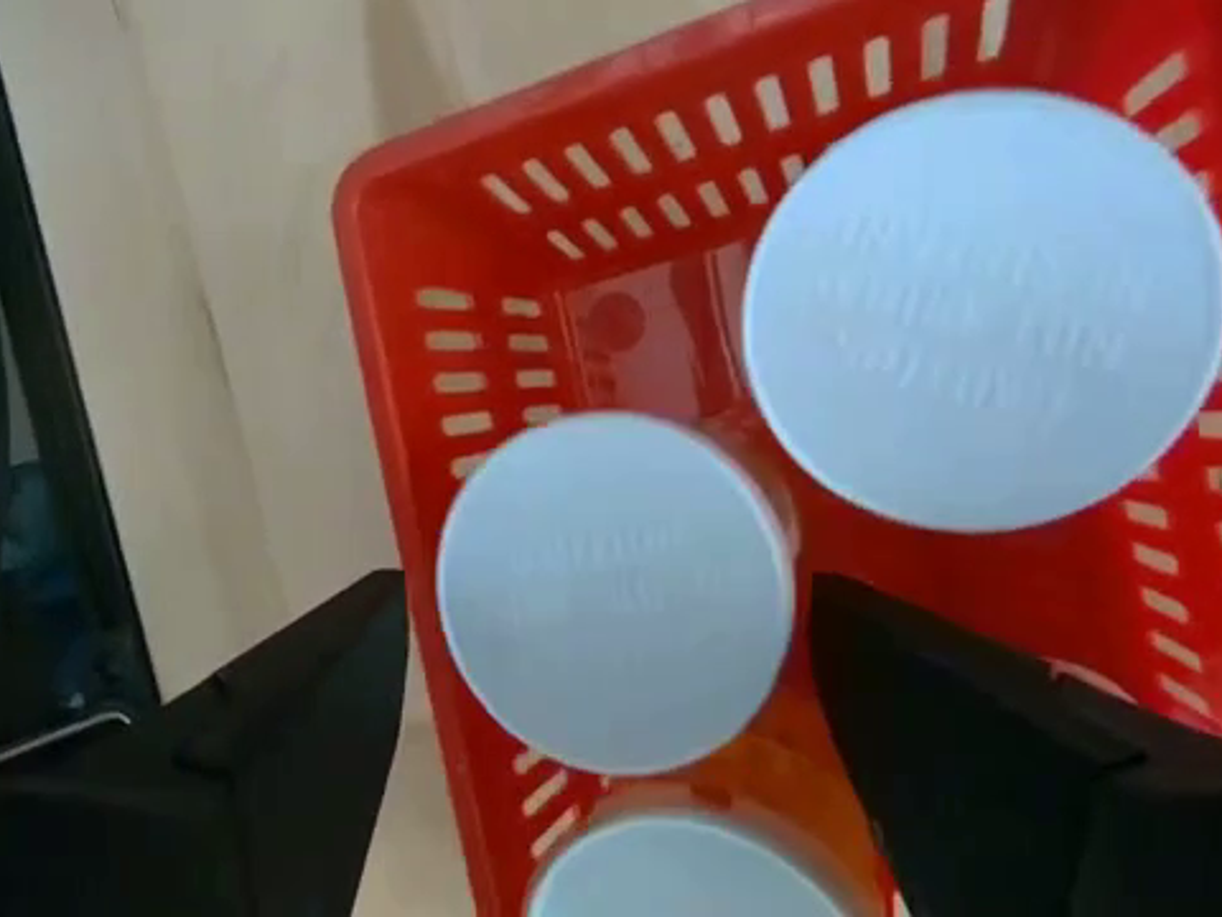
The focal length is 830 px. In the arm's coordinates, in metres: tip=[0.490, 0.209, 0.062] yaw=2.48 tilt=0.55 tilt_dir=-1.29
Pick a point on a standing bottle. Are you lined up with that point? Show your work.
Standing bottle: at (617, 592)
Where the gripper would land: (620, 602)
Offset right in the image ≈ 0.006 m
Offset up in the image ≈ 0.006 m
Image right, in the arm's axes = (cos(yaw), sin(yaw)) = (cos(2.48), sin(2.48)) = (-0.789, 0.614)
Image up, in the arm's axes = (-sin(yaw), cos(yaw)) = (-0.614, -0.789)
Move = offset right × image right + offset up × image up = 0.006 × (-0.789, 0.614) + 0.006 × (-0.614, -0.789) = (-0.008, -0.001) m
Goal = tip + move = (0.490, 0.209) + (-0.008, -0.001) = (0.482, 0.208) m
Distance to move = √((-0.008)² + (-0.001)²) = 0.008 m
Lined up (within 0.02 m)? 0.008 < 0.02, so yes
